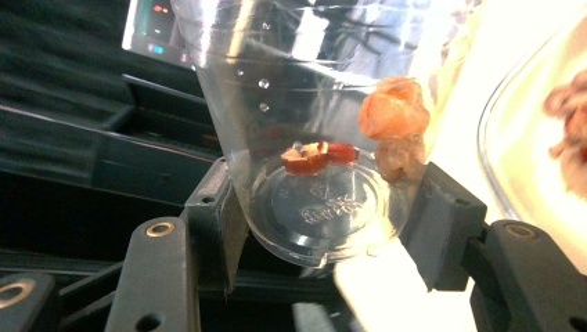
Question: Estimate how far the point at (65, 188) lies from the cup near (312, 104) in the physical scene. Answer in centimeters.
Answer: About 127.5 centimeters, straight-line.

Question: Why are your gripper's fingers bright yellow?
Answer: They aren't; they're dark grey or black.

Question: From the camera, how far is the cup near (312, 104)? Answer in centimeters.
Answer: About 6.2 centimeters.

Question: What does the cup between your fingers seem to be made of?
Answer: It seems to be made of clear plastic.

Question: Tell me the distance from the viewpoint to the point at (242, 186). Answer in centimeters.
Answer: The camera is 8.0 centimeters from the point at (242, 186).

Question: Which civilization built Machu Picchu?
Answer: The Inca.

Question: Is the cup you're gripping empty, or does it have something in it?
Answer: It has a few chunks in it.

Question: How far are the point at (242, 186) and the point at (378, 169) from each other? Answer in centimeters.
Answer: My estimate is 3.5 centimeters.

